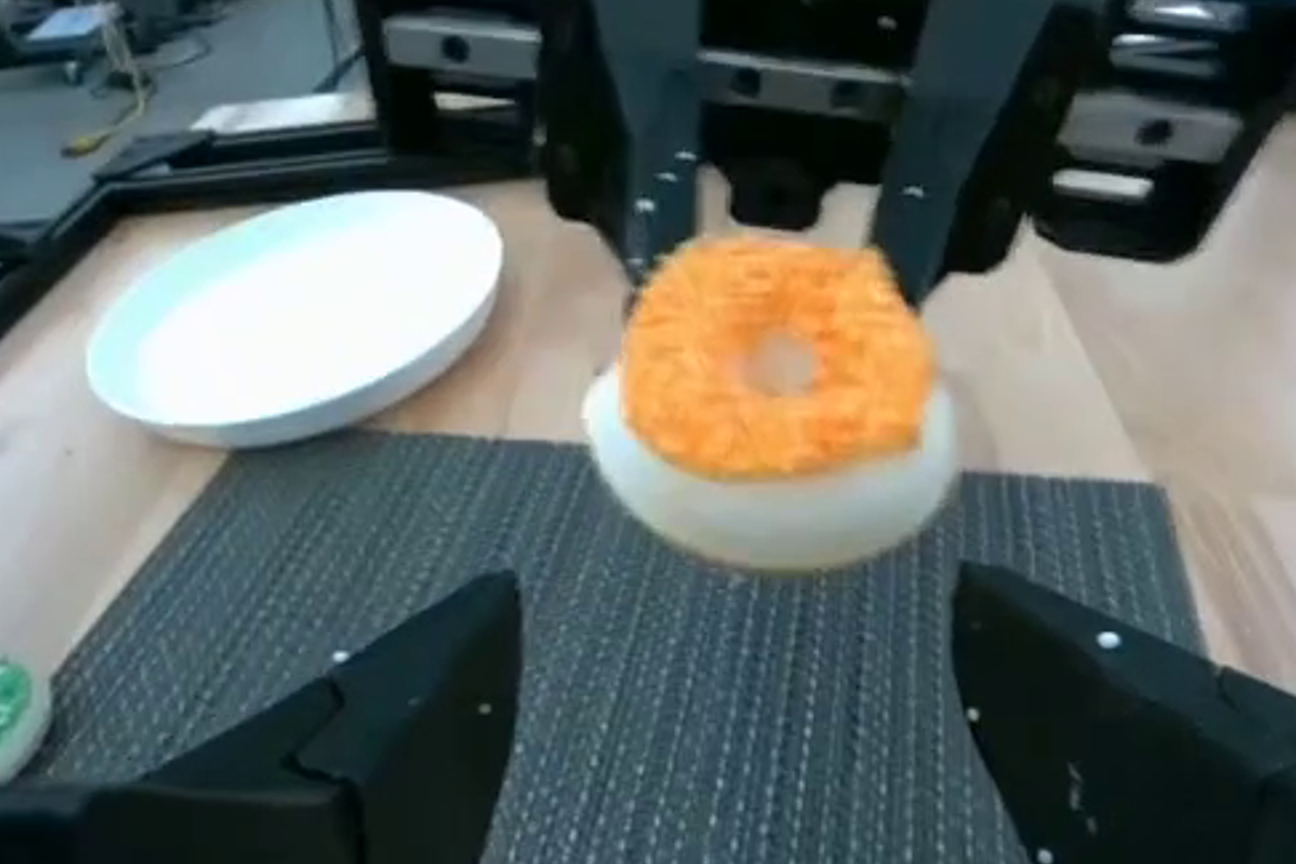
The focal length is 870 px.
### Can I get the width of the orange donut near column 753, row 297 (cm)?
3.9

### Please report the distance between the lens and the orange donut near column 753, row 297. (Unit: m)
0.116

